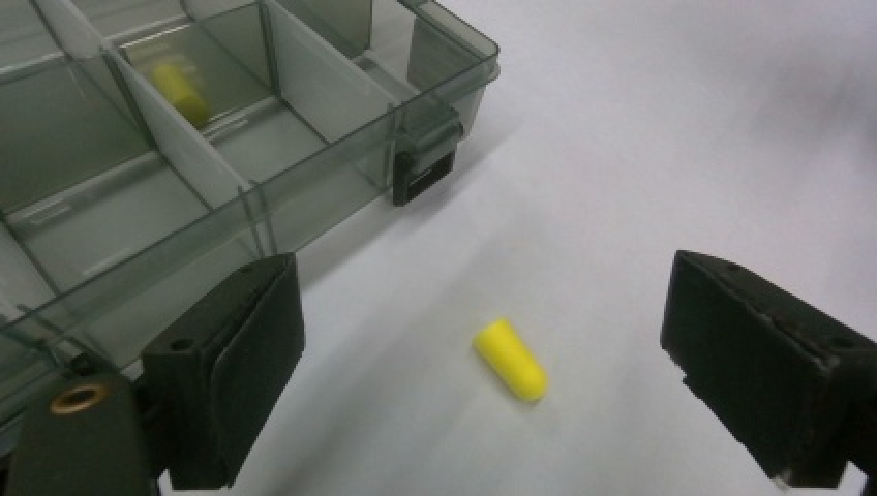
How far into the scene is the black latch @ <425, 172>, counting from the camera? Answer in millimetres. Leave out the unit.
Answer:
151
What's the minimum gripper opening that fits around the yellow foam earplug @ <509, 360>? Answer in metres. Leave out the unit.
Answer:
0.012
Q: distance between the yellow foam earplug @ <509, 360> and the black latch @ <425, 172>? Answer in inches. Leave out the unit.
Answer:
2.6
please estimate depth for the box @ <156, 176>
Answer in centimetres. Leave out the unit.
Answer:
14.9
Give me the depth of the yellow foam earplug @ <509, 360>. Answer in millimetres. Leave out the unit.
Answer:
129
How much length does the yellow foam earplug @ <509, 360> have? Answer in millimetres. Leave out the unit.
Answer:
26
